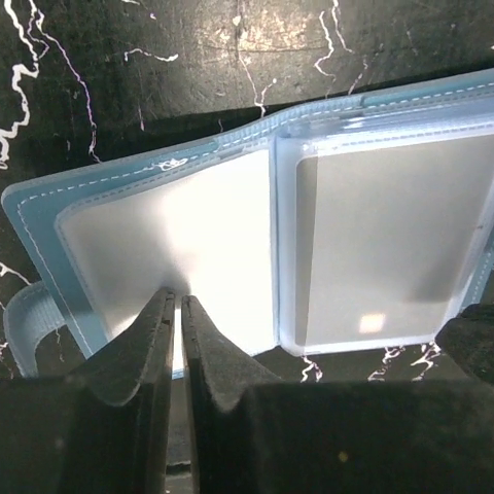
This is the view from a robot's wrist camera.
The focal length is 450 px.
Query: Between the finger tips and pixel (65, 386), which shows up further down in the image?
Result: Pixel (65, 386).
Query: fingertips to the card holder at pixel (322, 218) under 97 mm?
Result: Yep.
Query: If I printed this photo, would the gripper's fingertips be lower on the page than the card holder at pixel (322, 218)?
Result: Yep.
